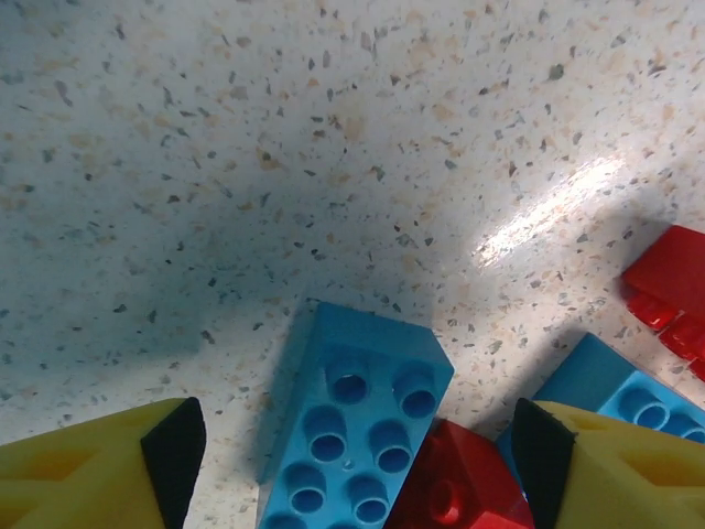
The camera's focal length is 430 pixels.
Looking at the gripper, is the red lego @ column 664, row 281 off to its left or its right?
Right.
Depth estimate for the blue lego @ column 376, row 374, please. A rough figure will do.
10 centimeters.
Estimate depth: the red lego @ column 664, row 281. A rough figure will do.
10 centimeters.
